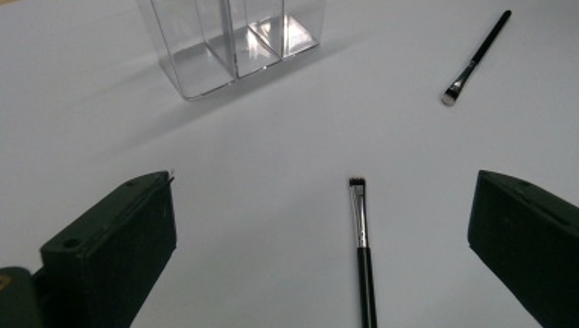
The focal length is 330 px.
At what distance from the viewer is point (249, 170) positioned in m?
0.21

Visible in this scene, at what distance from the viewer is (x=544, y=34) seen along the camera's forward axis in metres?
0.30

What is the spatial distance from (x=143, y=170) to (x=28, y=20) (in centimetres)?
21.5

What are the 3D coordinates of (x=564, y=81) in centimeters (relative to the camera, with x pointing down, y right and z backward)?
(-6.8, 22.5, -26.9)

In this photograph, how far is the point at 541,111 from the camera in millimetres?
250

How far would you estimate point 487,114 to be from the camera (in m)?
0.25

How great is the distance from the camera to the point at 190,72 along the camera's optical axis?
0.749ft

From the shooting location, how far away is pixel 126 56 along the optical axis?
0.27 m

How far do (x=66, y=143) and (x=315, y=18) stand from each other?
0.665 feet

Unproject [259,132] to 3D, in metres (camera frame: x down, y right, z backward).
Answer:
(-0.022, -0.021, -0.232)

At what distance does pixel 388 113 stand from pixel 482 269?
0.12 metres

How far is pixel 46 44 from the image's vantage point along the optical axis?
0.28m

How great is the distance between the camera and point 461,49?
0.29 metres

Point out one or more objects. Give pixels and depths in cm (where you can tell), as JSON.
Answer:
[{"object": "thin black brush", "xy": [362, 257], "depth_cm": 18.3}, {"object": "clear plastic organizer", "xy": [227, 32]}, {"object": "white table", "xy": [78, 120], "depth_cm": 23.4}]

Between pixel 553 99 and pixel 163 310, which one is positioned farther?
pixel 553 99

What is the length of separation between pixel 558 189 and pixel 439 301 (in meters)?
0.12

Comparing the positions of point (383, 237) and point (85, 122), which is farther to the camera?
point (85, 122)

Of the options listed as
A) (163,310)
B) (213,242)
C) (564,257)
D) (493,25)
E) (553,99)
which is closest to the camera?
(564,257)
